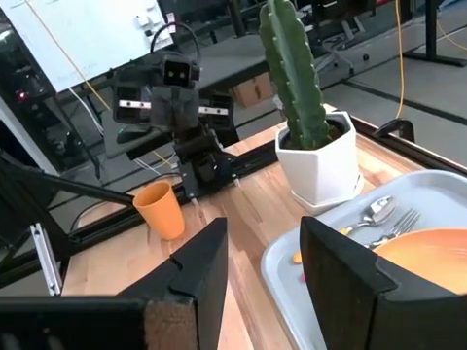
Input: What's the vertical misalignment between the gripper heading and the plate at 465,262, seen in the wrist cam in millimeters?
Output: down 186
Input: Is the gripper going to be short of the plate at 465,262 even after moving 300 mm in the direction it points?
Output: No
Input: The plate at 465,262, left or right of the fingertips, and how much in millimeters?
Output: right 278
